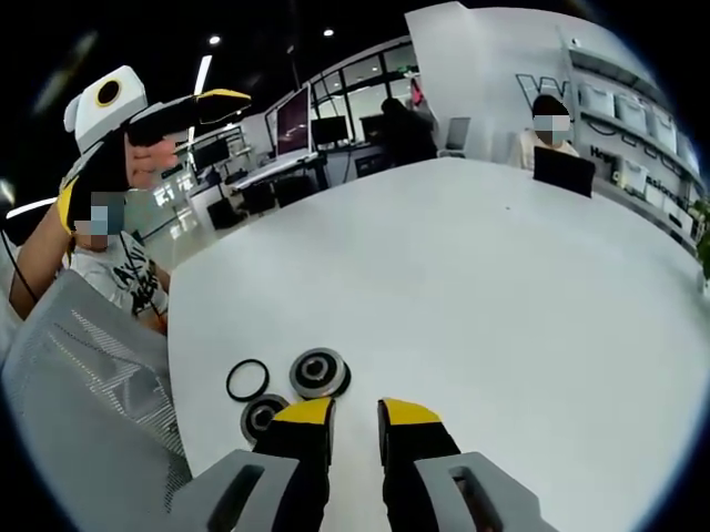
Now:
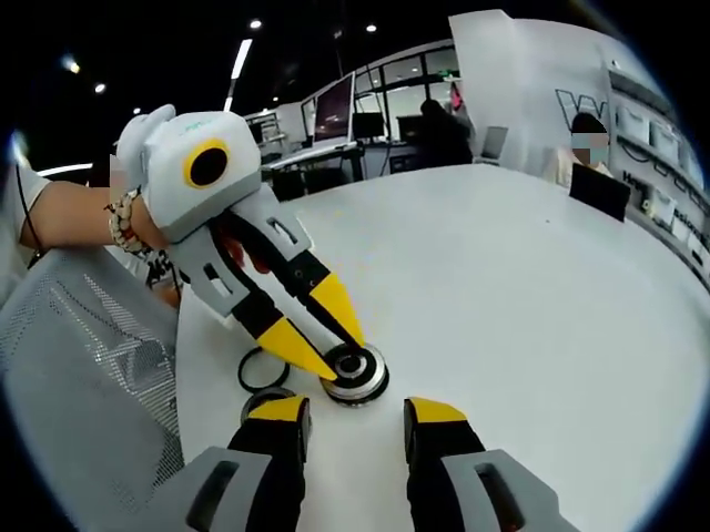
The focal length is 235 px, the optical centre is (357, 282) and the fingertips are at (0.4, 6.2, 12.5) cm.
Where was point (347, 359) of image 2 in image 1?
[313, 363]
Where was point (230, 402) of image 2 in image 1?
[226, 413]
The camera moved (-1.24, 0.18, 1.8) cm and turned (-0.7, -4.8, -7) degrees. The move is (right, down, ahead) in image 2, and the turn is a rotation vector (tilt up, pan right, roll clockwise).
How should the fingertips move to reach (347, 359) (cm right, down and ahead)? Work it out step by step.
In image 1: (313, 363)
Lens distortion: too large to triangulate
Depth ≈ 14.1 cm
Right of the camera ≈ -0.6 cm
Down from the camera ≈ 4.8 cm
Offset = (right, down, depth) - fingertips = (-0.6, 4.8, 14.1) - (0.4, 6.2, 12.5) = (-1.0, -1.4, 1.6) cm
Is that point where the fingertips would close? no
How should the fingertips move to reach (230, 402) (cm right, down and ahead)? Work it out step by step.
In image 1: (226, 413)
Lens distortion: too large to triangulate
Depth ≈ 13.7 cm
Right of the camera ≈ -9.3 cm
Down from the camera ≈ 8.8 cm
Offset = (right, down, depth) - fingertips = (-9.3, 8.8, 13.7) - (0.4, 6.2, 12.5) = (-9.7, 2.6, 1.2) cm
Is that point where the fingertips would close? no
